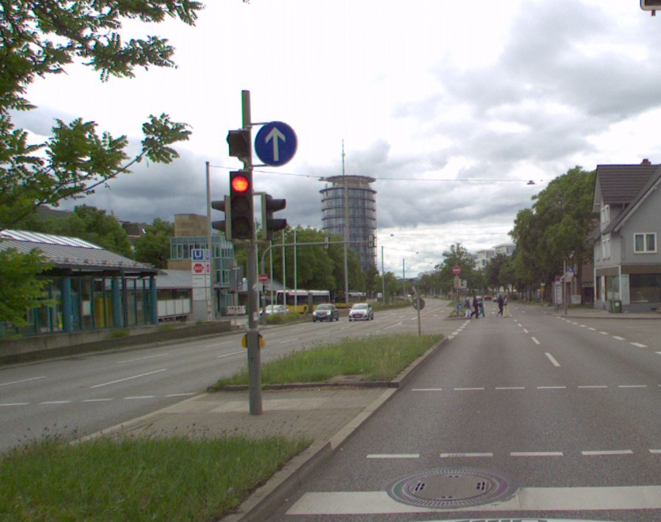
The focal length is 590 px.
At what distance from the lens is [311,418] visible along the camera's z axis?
7634 millimetres

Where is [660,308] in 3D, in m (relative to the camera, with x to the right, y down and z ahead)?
(23.75, 3.29, 38.16)

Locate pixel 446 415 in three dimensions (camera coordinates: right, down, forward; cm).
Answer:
(151, 197, 741)

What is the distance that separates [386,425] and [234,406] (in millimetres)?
2742

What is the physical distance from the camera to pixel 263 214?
8270 millimetres

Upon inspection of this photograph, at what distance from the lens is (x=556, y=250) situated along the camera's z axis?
55.8m

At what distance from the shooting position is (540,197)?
61364mm

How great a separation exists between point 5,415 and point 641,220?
4000 centimetres

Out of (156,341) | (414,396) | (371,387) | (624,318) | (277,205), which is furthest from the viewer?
(624,318)

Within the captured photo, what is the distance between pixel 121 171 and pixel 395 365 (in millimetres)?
7894

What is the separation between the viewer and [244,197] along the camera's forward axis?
8.19 meters

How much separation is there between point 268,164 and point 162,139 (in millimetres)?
4275

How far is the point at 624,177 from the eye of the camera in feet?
143

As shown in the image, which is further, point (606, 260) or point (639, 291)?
point (606, 260)

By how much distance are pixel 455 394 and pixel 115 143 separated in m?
6.26

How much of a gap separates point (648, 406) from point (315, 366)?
243 inches

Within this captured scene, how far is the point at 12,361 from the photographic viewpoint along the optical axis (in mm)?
21094

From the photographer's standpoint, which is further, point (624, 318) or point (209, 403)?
point (624, 318)

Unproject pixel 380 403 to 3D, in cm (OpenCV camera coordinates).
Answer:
(74, 199, 835)

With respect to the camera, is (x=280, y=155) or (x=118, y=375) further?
(x=118, y=375)

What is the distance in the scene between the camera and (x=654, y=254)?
38.8m

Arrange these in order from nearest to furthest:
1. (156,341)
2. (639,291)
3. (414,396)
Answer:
(414,396), (156,341), (639,291)

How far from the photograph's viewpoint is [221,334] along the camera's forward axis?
1370 inches
